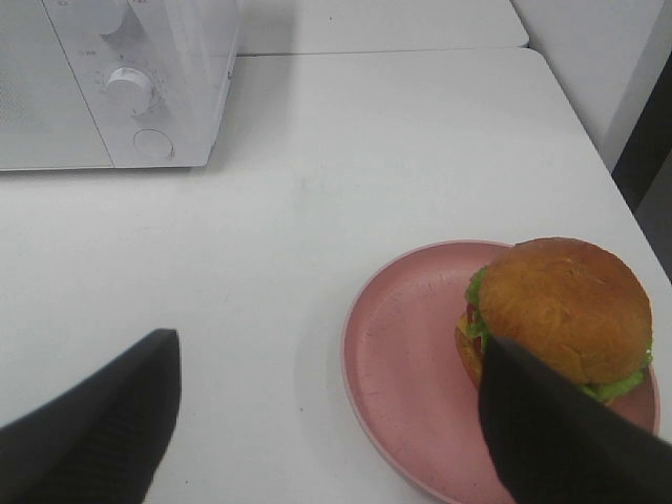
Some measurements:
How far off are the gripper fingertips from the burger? 226 millimeters
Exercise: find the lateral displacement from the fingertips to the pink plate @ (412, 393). right by 57 millimeters
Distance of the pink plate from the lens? 366 millimeters
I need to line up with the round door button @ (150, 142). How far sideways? left by 169 millimeters
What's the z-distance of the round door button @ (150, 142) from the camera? 502 millimeters
